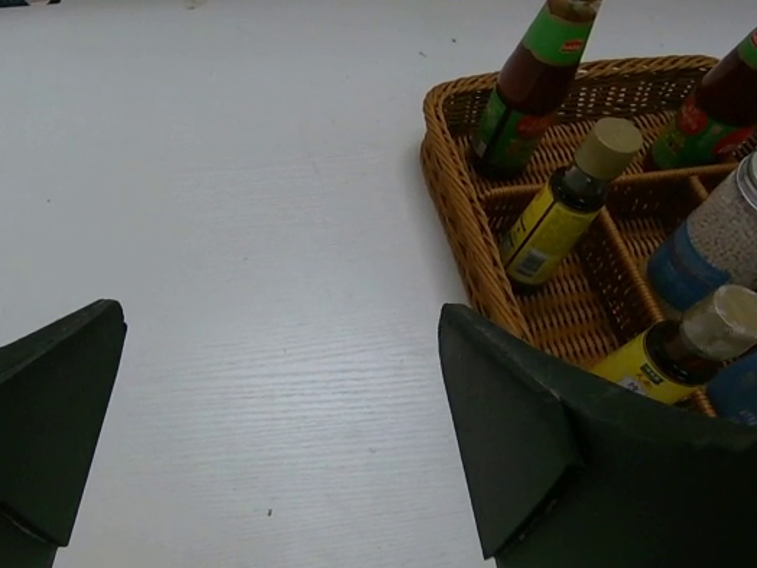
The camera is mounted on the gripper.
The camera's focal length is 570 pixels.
the jar at pixel [721, 246] offset left or right	Right: 0.260 metres.
sideways offset of the wicker tray at pixel [595, 302] from fingertips	Right: 0.234 metres.
